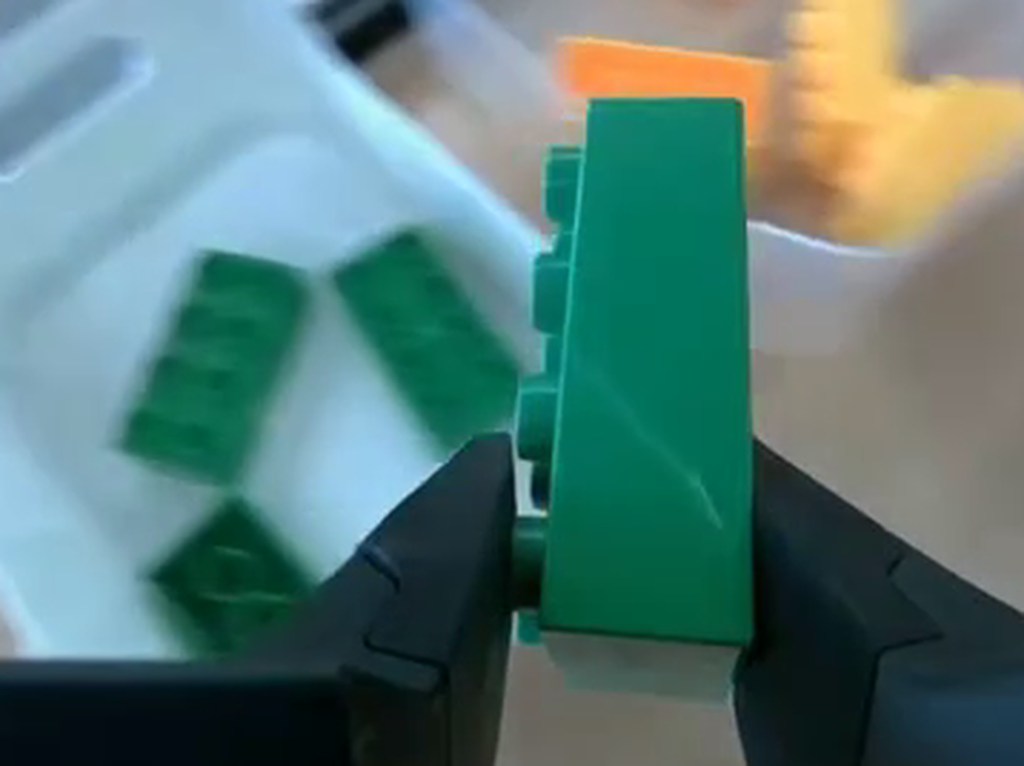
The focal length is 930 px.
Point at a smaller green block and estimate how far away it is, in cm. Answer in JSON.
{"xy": [227, 581], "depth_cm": 23.9}
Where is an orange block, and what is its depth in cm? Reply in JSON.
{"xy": [604, 67], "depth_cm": 29.1}
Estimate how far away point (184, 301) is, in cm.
27.2
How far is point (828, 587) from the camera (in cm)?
6.9
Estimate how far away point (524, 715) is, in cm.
23.9
